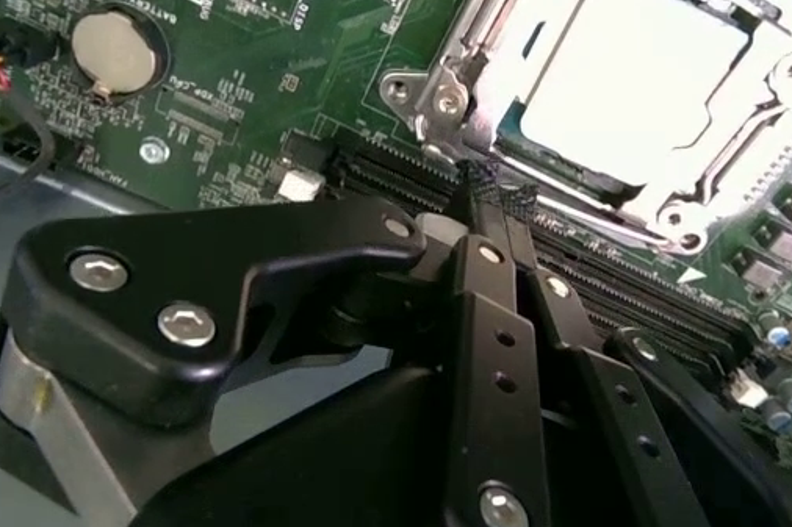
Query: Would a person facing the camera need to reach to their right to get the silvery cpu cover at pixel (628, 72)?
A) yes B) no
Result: B) no
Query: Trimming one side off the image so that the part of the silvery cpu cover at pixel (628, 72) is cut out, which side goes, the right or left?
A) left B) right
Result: B) right
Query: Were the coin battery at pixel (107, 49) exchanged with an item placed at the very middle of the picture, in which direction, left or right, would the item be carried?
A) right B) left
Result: B) left
